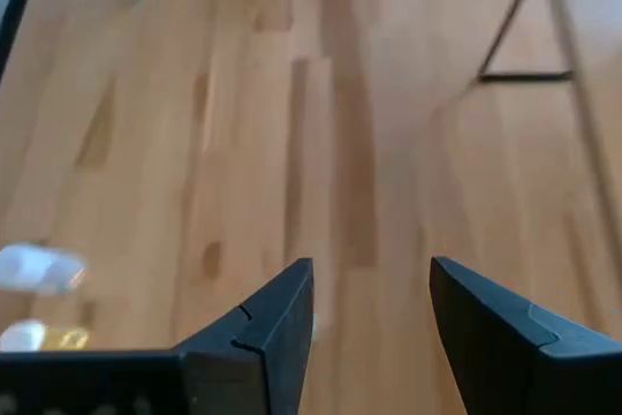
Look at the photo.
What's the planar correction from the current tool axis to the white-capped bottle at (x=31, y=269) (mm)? Left: 250 mm, down: 88 mm
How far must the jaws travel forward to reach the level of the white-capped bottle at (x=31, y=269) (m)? Approximately 0.153 m
